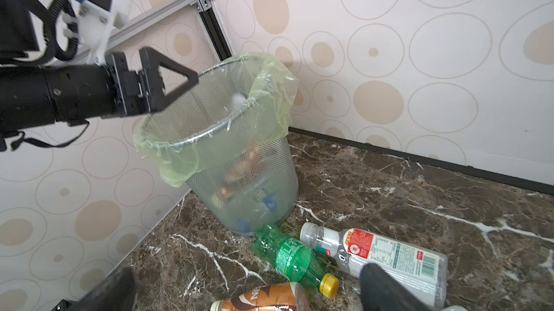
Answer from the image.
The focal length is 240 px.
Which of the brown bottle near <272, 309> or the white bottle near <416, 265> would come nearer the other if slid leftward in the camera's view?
The white bottle
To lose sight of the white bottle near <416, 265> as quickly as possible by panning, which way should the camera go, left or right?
Left
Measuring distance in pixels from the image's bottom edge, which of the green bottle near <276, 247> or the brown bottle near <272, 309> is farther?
The green bottle
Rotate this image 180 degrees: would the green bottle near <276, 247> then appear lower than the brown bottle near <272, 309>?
Yes
